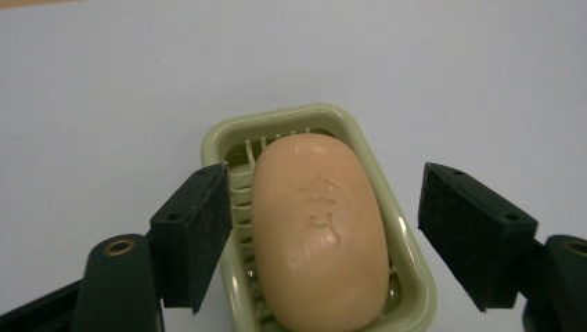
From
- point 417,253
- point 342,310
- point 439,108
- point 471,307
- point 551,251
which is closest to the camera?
point 551,251

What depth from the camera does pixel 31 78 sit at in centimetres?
20.2

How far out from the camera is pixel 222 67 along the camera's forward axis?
22.0cm

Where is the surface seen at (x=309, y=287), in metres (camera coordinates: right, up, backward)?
(0.006, -0.044, -0.109)

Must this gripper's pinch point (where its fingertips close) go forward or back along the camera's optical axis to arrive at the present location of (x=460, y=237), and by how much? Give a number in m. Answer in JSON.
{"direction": "back", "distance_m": 0.037}

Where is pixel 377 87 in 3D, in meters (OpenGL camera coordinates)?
(0.062, 0.058, -0.221)

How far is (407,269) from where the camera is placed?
13.1cm

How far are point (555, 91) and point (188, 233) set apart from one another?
0.960ft

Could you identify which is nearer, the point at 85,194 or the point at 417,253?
the point at 417,253

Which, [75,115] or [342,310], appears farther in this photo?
[75,115]

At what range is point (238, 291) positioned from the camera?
0.383ft

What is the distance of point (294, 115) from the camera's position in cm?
16.3

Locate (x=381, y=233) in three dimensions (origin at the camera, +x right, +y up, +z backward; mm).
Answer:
(36, -28, -124)

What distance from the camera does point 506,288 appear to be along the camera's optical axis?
0.067 m

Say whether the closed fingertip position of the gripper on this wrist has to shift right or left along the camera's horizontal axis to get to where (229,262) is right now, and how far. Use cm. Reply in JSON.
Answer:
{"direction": "left", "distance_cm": 3.6}

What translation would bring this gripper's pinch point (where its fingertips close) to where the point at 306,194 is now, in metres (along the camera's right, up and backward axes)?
(-0.004, -0.004, -0.012)

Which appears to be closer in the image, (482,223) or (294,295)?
(482,223)

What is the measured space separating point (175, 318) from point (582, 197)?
246 millimetres

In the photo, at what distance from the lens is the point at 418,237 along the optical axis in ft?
0.547

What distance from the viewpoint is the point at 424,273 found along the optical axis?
0.126 m

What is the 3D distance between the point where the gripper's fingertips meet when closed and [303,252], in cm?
2.6

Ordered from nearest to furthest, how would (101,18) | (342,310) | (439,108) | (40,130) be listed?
(342,310), (40,130), (439,108), (101,18)

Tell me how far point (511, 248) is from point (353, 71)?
0.187m

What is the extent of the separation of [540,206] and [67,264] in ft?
0.872

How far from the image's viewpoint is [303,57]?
0.232 meters

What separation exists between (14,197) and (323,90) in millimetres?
194

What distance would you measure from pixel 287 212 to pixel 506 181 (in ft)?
0.503
